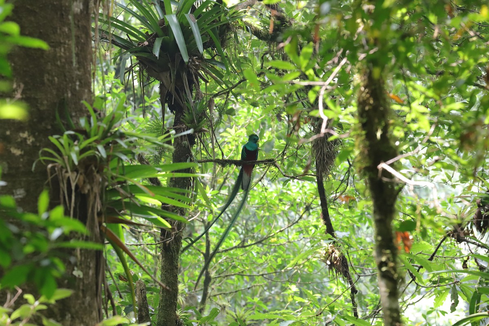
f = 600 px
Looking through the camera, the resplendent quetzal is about 13 ft away.
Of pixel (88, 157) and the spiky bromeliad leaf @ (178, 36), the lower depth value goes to pixel (88, 157).
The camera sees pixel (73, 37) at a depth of 7 ft.
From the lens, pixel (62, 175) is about 7 ft away.
